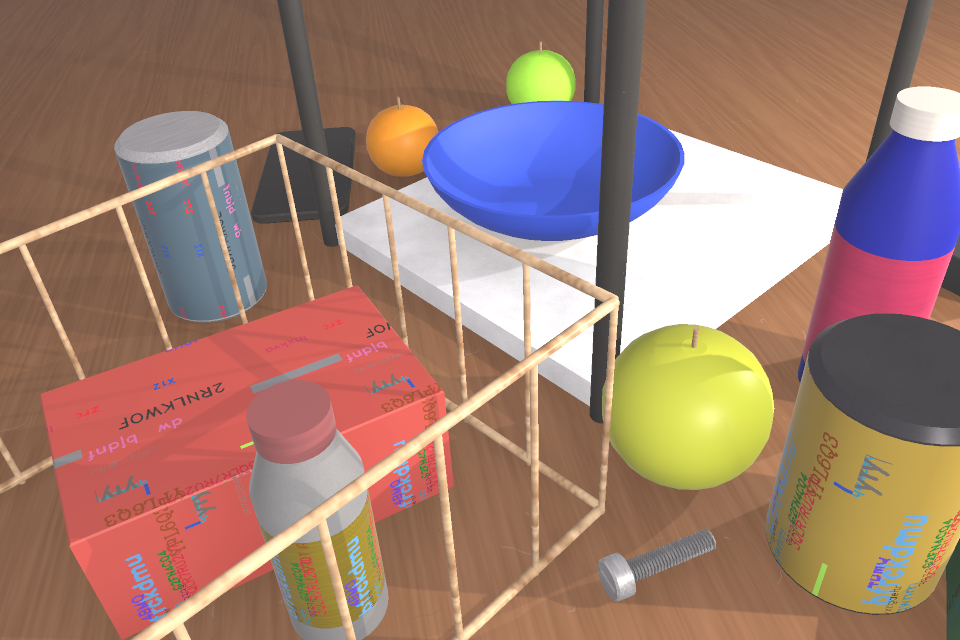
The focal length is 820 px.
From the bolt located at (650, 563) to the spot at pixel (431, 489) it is 4.4 inches.
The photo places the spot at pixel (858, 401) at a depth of 11.6 inches.
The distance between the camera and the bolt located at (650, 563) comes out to 14.1 inches.
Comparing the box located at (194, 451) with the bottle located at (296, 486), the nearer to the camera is the bottle.
